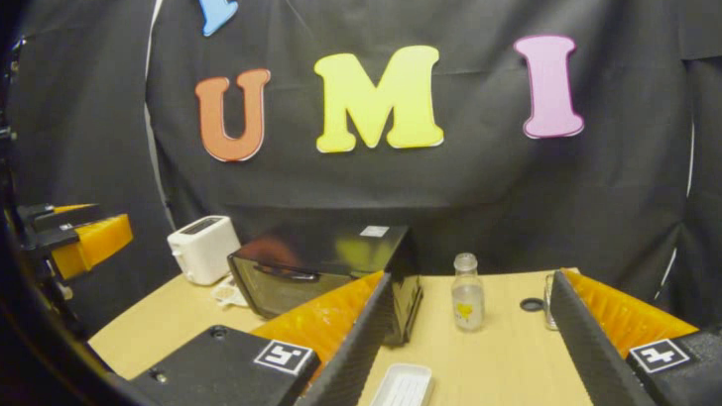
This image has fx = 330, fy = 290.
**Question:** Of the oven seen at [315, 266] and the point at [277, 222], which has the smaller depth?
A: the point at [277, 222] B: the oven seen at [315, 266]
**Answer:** B

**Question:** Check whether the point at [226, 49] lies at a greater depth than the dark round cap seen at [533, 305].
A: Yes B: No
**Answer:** A

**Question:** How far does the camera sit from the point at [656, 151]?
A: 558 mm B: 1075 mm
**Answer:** A

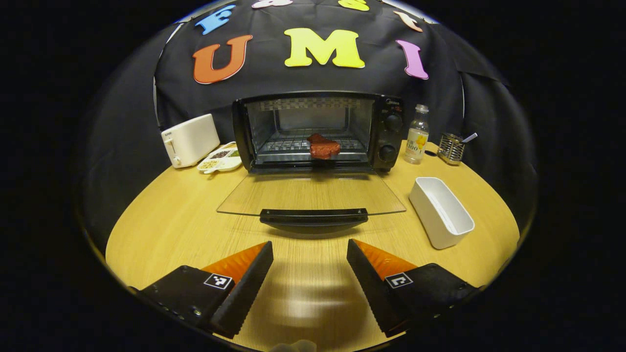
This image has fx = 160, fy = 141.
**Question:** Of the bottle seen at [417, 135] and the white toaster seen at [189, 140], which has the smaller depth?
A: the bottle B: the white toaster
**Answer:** A

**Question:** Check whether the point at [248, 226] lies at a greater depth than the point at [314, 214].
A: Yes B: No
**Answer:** A

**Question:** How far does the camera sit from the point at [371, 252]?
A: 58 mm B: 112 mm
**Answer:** B

